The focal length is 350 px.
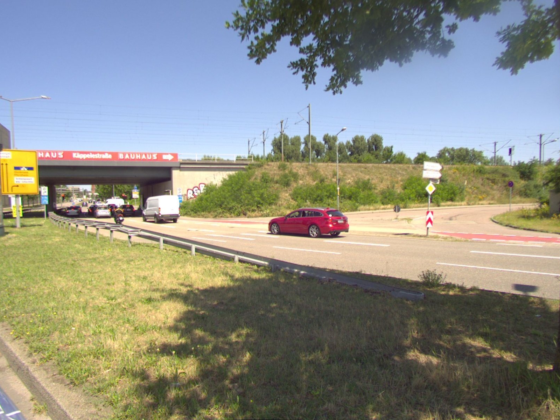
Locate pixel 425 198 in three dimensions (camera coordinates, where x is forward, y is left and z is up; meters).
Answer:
(46.87, -18.97, 1.46)

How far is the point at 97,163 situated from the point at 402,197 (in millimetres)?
38056

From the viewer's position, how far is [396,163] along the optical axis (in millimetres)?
68856

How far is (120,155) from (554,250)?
1648 inches

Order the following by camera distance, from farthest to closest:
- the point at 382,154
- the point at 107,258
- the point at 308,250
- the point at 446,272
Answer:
the point at 382,154 → the point at 308,250 → the point at 107,258 → the point at 446,272

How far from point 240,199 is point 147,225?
36.4 ft

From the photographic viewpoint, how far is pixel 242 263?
8182 millimetres

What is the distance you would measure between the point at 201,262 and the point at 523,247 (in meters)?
11.2

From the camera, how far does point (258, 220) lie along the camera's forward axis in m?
34.1

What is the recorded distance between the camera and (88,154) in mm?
40307

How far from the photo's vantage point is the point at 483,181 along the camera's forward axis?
185 feet

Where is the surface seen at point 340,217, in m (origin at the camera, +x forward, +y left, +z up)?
(16.30, -2.79, -0.34)

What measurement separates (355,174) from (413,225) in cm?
2676

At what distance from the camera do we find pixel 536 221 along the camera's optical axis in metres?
24.3

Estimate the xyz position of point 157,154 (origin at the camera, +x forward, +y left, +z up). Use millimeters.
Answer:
(43225, 15415, 6756)

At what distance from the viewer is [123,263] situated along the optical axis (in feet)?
28.8

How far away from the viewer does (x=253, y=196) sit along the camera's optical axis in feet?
128

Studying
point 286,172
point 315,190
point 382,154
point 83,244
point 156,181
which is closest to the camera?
point 83,244

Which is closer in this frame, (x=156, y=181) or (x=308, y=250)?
(x=308, y=250)

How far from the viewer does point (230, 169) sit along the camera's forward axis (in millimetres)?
46949

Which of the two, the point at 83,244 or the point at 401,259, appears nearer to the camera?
the point at 401,259

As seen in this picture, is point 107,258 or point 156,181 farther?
point 156,181

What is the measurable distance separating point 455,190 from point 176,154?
38.0 m
